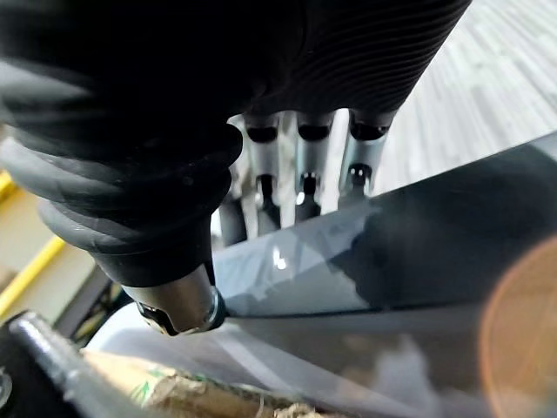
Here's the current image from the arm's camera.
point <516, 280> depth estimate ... 6 centimeters
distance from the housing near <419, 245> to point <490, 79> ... 96 centimeters
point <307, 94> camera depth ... 7 centimeters
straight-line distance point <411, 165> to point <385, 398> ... 76 centimeters
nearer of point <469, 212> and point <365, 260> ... point <469, 212>
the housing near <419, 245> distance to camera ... 8 centimeters
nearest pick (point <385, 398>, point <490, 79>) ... point <385, 398>
